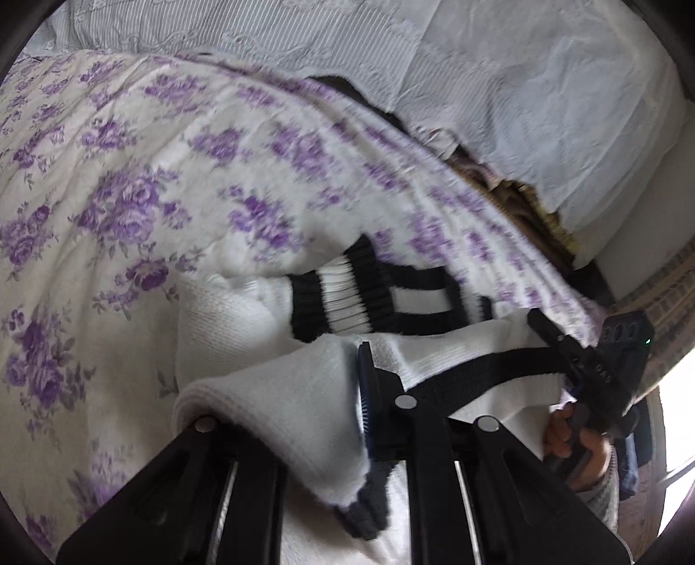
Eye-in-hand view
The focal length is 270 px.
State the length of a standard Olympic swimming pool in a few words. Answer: 50 metres
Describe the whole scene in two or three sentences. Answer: A white knitted garment with black stripes lies on a white cloth printed with purple flowers, with black gripper jaws in the foreground. On the right, a hand holds another black device whose end reaches the garment. White lacy fabric hangs or lies across the top of the view.
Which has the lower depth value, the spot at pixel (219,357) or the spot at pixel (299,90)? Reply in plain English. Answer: I'd say the spot at pixel (219,357).
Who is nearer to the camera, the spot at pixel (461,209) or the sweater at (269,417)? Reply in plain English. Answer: Should be the sweater at (269,417).
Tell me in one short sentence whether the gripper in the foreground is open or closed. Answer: The foreground gripper is open, with its jaws apart.
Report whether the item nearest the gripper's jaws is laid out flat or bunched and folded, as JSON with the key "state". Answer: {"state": "bunched and folded"}
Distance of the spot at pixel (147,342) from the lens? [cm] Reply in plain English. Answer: 8.8 cm.
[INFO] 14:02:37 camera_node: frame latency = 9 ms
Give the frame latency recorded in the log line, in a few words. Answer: 9 ms
